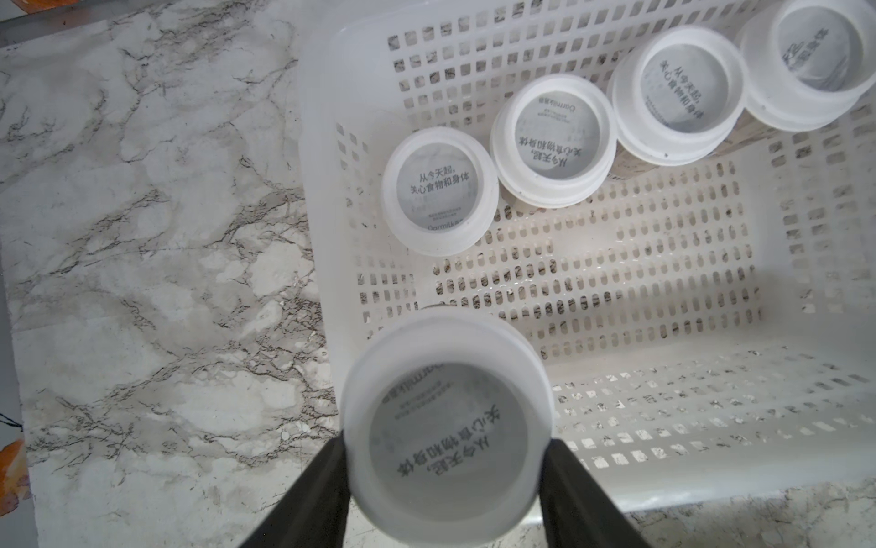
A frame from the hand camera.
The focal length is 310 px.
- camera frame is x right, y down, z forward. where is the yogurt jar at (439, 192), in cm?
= (-0.1, -4.7, 18.0)
